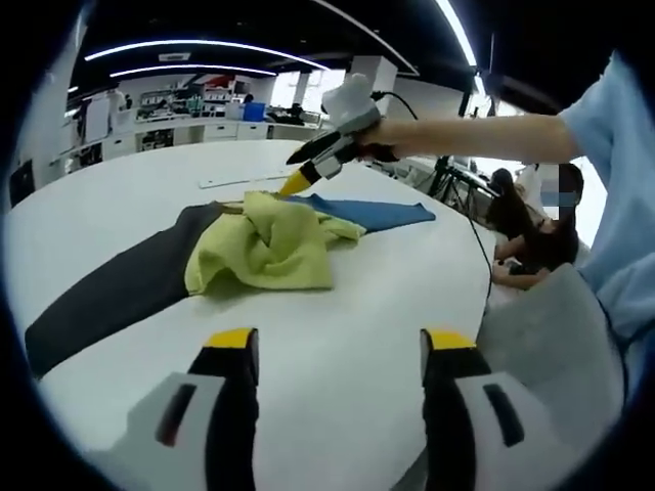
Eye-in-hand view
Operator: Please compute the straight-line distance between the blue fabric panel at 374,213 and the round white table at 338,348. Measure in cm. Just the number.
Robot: 34.1
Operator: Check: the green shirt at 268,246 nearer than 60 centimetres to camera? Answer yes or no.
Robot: yes
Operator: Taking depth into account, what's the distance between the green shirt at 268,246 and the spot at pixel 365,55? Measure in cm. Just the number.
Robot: 500.7
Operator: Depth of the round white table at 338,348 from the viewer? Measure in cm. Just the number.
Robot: 19.2
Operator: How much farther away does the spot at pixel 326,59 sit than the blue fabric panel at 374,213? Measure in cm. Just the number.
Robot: 369.2
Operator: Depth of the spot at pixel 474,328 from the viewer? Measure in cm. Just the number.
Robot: 24.4
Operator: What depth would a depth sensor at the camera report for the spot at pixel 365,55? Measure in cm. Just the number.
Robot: 329.7
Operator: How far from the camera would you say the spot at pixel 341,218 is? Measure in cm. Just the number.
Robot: 41.4
